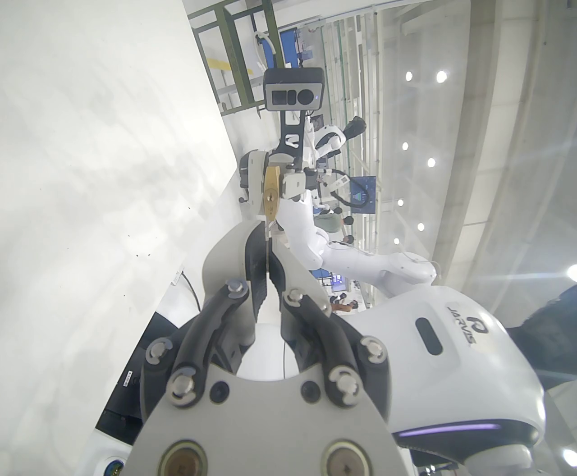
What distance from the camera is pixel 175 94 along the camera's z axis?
428mm

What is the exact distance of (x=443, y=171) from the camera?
4177 millimetres

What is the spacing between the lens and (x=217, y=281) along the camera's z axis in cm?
10.5

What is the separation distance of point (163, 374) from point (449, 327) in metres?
0.443

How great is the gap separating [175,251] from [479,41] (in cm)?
528.0

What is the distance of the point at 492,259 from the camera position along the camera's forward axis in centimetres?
397.9

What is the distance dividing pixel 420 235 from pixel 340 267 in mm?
5806

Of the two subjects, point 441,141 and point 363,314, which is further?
point 441,141

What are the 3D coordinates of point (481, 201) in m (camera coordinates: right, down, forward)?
(4.031, -0.755, 3.924)

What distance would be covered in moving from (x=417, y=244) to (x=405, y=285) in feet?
19.149

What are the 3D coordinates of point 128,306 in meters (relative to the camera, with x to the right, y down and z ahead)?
(-0.180, 0.083, 0.262)

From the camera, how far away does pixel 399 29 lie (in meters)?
3.960

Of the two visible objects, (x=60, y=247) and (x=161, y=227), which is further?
(x=161, y=227)

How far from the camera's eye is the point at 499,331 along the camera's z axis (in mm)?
332

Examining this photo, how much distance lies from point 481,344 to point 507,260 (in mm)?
5229

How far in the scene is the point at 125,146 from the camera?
0.291 meters

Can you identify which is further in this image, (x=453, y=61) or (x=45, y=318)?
(x=453, y=61)

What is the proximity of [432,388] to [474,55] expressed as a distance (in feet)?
17.042

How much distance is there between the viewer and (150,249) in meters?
0.314

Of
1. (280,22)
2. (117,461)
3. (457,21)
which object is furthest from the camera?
(280,22)

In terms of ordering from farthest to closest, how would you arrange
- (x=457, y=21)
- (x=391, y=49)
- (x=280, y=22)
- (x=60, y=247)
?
(x=391, y=49) → (x=280, y=22) → (x=457, y=21) → (x=60, y=247)

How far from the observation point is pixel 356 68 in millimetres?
4613

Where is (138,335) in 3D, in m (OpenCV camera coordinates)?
(-0.173, 0.122, 0.269)
